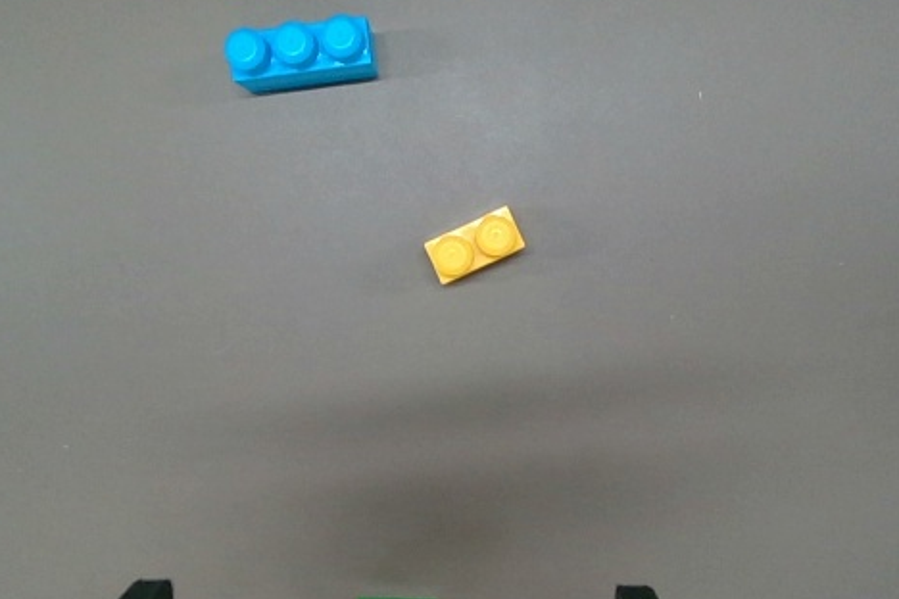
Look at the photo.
I'm wondering how far the small yellow-orange plastic block at (460, 252) is from the blue brick at (296, 54). I need it in cm.
=> 16.6 centimeters.
To grasp the blue brick, what opening width is needed in cm?
=> 4.4 centimeters.
Guess the length of the blue brick. I need it in cm.
=> 9.5 centimeters.
Let me know the depth of the blue brick. I need it in cm.
=> 48.1 centimeters.
